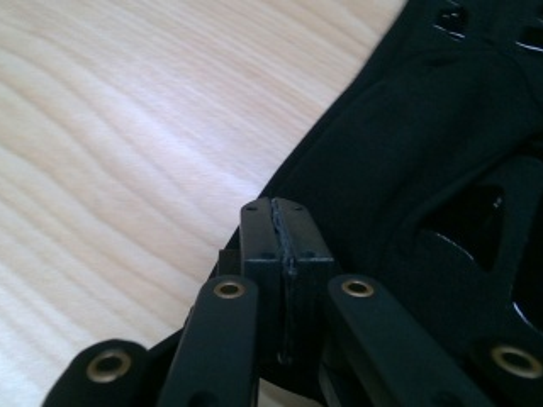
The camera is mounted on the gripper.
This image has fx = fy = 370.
How far is the surface at (430, 231) from me, looking through this camera? -> 5 in
depth of the surface at (172, 99) -> 5 in
The surface at (340, 306) to the surface at (416, 287), how far? -> 2 in
What's the camera's distance to the surface at (340, 128)? -> 5 in
